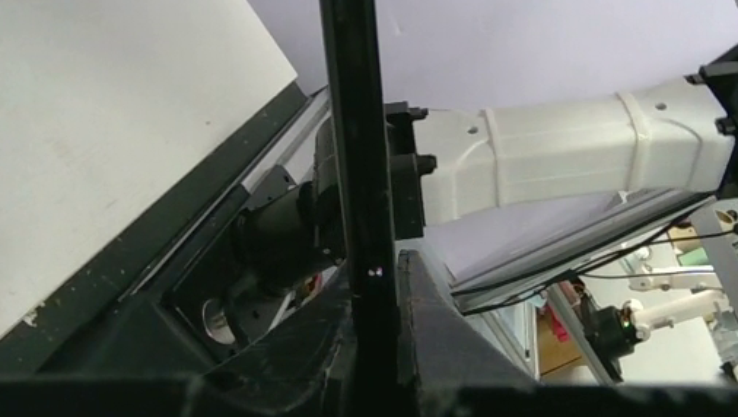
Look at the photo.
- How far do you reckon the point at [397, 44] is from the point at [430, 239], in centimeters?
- Looks like 24.3 cm.
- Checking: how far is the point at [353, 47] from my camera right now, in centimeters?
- I'd say 8.0 cm.
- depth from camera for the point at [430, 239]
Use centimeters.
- Approximately 78.2 cm.
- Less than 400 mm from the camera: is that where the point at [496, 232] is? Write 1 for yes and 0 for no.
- 0
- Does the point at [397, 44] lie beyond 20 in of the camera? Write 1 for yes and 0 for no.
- 1
